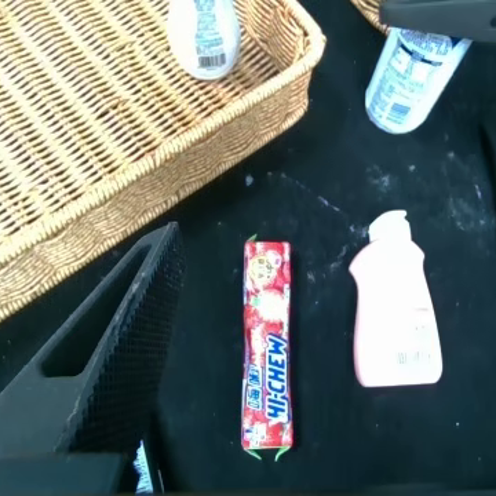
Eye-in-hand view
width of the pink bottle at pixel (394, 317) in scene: 4.6 centimeters
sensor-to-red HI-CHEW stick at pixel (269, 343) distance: 27.1 centimeters
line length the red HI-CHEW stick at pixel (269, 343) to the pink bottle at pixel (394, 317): 7.9 centimeters
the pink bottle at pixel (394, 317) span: 11.3 centimeters
